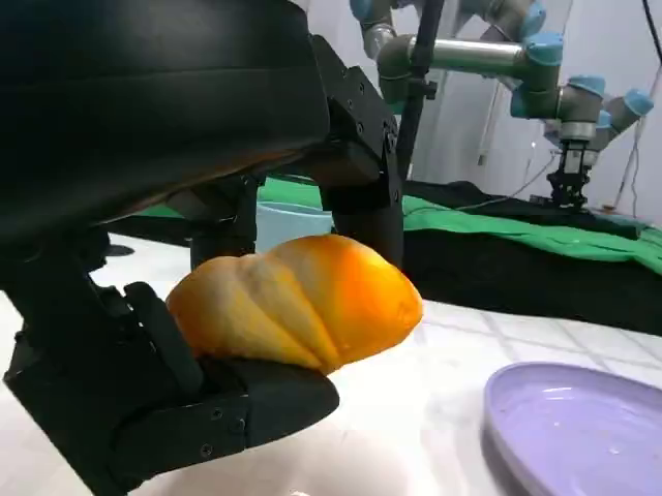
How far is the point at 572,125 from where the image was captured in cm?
89.4

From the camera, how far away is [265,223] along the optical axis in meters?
0.376

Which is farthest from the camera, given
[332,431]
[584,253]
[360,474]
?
[584,253]

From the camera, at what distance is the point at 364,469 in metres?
0.203

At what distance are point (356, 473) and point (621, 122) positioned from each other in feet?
3.871

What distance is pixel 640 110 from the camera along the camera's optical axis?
1011 millimetres

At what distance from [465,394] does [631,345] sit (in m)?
0.300

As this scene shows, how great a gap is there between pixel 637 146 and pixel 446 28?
0.904 meters

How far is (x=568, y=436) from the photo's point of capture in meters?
0.252

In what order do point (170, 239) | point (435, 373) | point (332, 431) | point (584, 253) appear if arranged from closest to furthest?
point (332, 431) → point (435, 373) → point (584, 253) → point (170, 239)

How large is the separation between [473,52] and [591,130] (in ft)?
1.028

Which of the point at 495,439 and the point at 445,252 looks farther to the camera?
the point at 445,252

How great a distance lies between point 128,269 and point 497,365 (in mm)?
393

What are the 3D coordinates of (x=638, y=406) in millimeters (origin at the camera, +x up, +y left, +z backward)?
(-113, -216, -287)

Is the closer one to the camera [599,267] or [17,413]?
[17,413]

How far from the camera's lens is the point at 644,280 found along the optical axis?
522 mm

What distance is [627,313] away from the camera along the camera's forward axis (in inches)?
20.69

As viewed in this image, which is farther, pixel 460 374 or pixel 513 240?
pixel 513 240

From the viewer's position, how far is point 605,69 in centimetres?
158.0

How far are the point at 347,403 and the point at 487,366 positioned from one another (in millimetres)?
153

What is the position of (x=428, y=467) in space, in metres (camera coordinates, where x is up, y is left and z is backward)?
(-0.115, -0.048, -0.212)

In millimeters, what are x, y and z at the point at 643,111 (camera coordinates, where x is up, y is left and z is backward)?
(351, -774, -1014)

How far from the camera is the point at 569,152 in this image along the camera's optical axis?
3.000 feet
